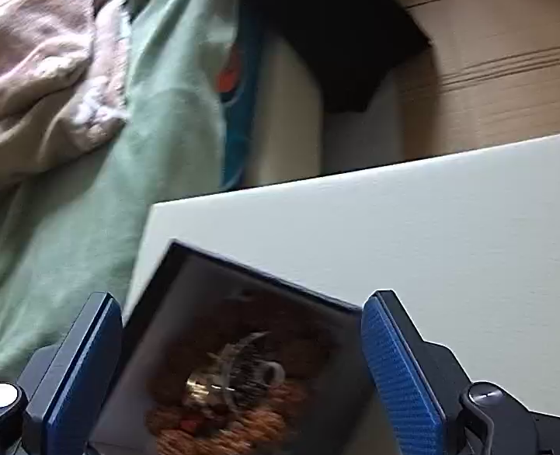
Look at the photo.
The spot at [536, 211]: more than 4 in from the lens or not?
yes

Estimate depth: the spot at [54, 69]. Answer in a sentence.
Looking through the camera, the spot at [54, 69] is about 0.389 m away.

